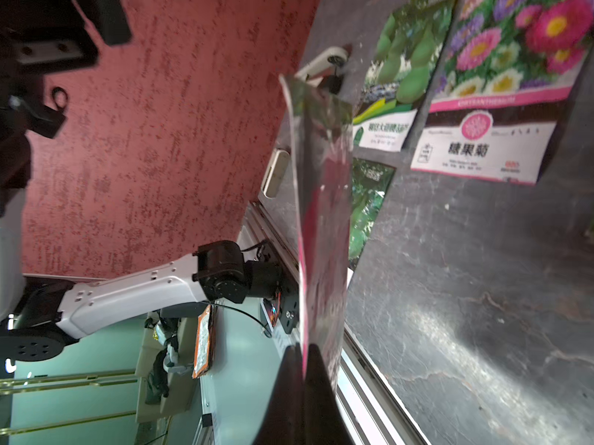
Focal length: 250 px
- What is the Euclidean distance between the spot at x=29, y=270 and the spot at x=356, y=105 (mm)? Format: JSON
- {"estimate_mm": 799}
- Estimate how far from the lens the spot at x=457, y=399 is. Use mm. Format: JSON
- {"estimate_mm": 202}
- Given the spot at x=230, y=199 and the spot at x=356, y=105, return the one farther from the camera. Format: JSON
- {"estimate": "spot at x=230, y=199"}
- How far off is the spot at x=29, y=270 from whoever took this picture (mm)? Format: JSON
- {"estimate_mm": 596}
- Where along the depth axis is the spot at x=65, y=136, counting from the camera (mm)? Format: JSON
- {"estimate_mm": 526}
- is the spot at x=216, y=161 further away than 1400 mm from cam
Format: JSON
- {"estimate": false}
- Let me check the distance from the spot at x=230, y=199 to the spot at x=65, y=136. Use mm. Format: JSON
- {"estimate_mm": 369}
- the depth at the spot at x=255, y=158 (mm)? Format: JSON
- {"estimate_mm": 704}
